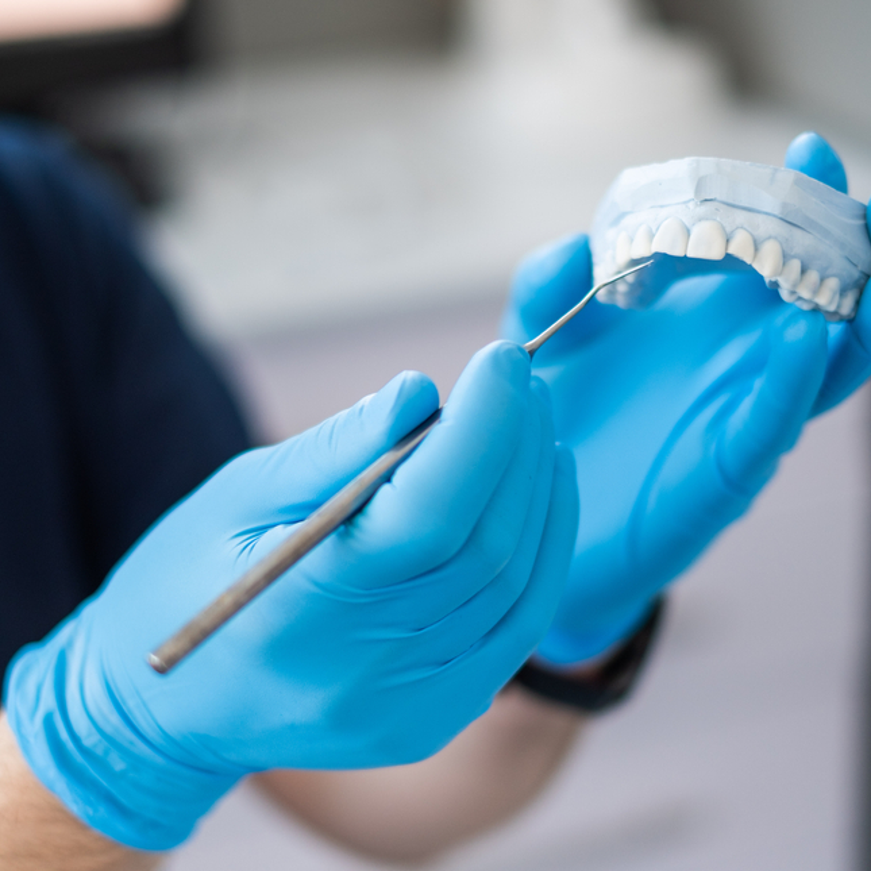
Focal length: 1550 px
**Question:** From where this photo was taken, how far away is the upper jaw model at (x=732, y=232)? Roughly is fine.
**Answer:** 14 inches

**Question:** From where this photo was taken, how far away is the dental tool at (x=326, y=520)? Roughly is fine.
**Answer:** 13 inches

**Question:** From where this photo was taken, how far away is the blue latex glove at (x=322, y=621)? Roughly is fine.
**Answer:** 14 inches

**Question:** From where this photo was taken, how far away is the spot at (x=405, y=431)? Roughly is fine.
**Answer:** 15 inches

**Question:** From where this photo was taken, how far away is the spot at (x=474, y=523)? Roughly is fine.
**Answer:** 14 inches

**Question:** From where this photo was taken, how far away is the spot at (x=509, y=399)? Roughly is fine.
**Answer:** 14 inches

